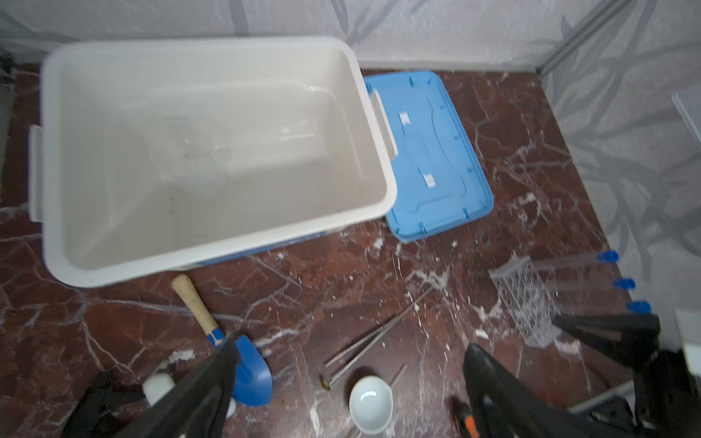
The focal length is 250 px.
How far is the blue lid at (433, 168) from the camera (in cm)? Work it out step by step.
Physical span ≈ 34.8 cm
Edge pixels: (418, 71), (443, 230)
Apparent span = √((443 - 418)² + (230 - 71)²) = 161 px
Depth = focal length · physical span / apparent span = 250 · 34.8 / 161 = 54.0 cm
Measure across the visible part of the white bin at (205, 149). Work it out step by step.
Physical span ≈ 23.7 cm
Edge pixels: (181, 40), (228, 254)
Apparent span = √((228 - 181)² + (254 - 40)²) = 219 px
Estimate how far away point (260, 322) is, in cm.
37.7
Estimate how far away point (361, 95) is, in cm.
31.2
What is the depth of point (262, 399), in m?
0.35
